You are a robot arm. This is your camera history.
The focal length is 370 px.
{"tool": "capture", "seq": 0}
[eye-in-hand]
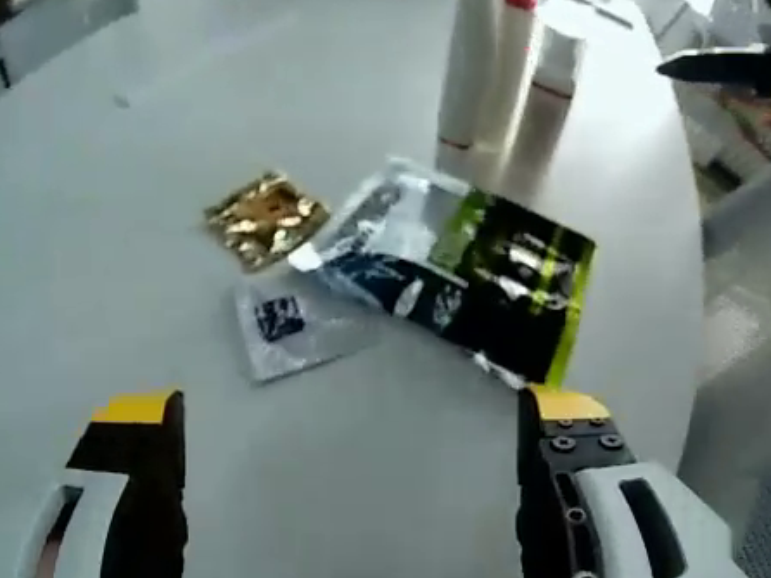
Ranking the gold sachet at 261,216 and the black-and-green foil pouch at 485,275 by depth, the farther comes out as the gold sachet.
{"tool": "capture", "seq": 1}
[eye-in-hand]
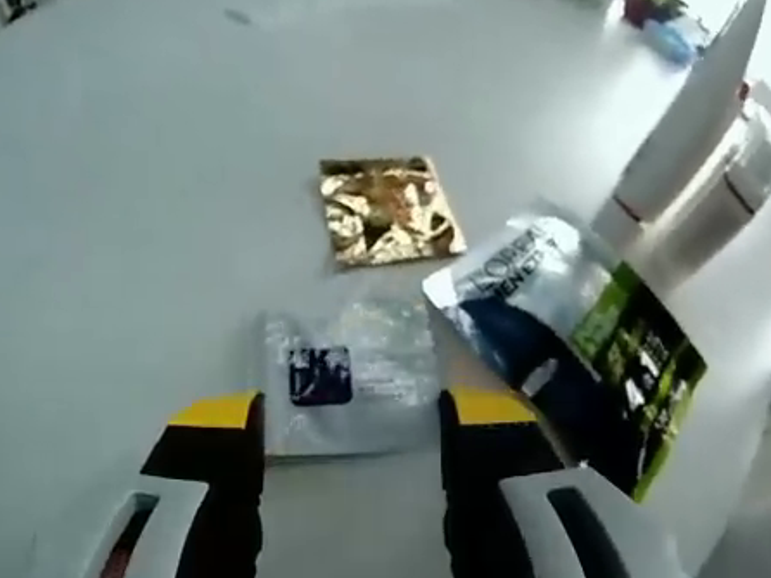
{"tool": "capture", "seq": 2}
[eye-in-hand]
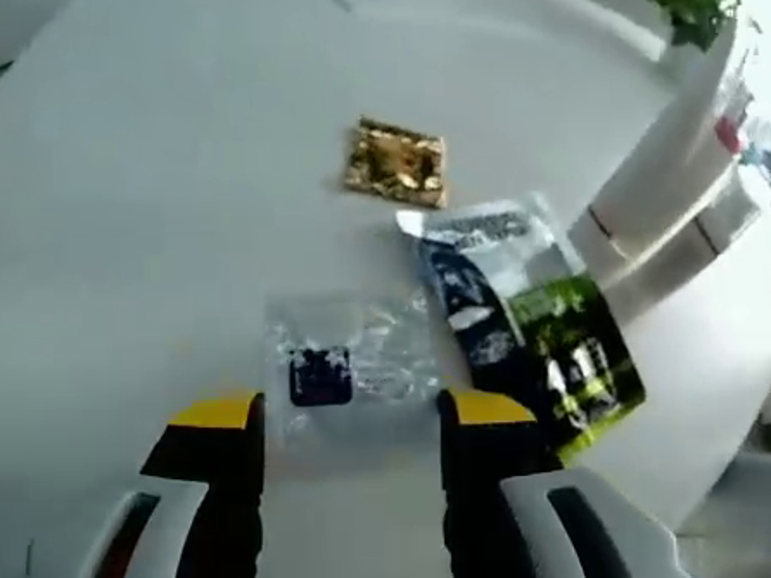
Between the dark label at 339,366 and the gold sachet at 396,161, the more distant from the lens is the gold sachet.
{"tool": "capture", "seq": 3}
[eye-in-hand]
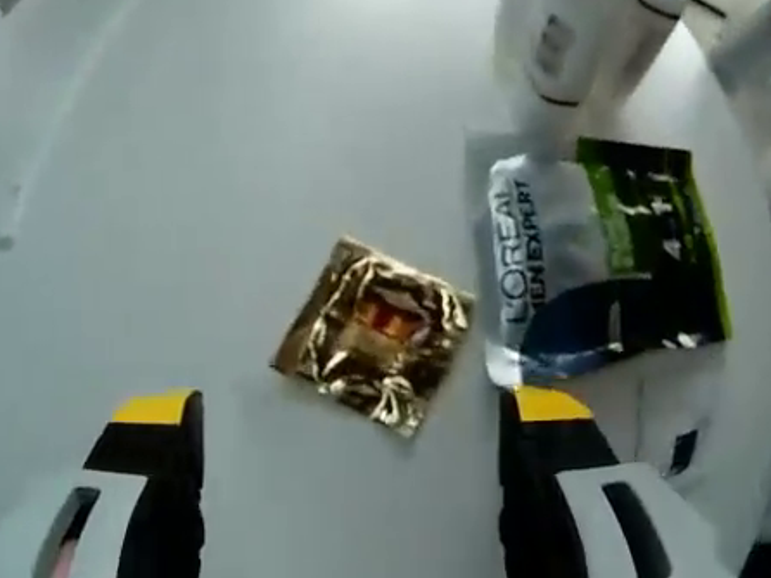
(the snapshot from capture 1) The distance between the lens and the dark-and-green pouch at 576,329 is 0.14 meters.
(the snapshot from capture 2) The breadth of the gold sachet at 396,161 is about 0.06 meters.
